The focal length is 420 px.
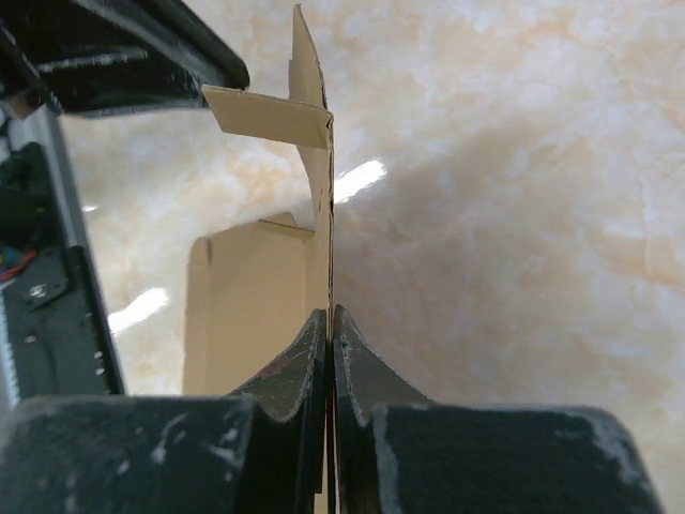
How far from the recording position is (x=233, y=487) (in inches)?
1.16

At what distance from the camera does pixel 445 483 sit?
3.0cm

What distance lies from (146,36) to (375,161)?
228mm

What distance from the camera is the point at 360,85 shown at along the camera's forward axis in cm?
37.7

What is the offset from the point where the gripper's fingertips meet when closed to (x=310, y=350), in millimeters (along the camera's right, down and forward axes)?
(-4, 2, -47)

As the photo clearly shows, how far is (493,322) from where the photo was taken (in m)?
0.312

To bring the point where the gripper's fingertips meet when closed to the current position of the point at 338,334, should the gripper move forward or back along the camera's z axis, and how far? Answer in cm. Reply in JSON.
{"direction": "back", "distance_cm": 3.3}

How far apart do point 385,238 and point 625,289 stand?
0.176 meters

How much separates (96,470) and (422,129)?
14.03 inches

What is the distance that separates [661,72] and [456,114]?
0.145 m

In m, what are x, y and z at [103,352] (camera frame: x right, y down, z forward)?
(-0.245, 0.095, 0.426)

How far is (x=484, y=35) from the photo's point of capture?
0.347 meters

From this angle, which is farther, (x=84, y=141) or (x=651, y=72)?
(x=84, y=141)

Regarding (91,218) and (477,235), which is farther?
(91,218)

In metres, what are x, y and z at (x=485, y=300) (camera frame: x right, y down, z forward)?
(0.108, 0.030, 0.316)

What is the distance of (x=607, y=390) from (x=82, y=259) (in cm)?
50.2

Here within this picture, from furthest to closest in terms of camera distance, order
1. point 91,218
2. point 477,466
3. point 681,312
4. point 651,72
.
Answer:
point 91,218 > point 651,72 > point 681,312 > point 477,466

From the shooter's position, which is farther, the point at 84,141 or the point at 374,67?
the point at 84,141

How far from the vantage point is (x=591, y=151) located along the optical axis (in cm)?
30.8

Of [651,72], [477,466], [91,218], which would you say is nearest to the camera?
[477,466]

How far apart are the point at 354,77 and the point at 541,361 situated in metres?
0.284

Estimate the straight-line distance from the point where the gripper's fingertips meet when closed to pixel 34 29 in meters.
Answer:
0.162

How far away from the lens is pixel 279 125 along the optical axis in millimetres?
150

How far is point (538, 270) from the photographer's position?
1.009 ft

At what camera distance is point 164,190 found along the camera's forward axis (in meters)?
0.432

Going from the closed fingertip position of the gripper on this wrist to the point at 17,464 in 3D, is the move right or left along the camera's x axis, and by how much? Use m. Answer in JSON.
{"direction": "left", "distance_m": 0.020}

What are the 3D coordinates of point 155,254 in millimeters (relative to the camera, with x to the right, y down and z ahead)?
(-189, -6, 424)
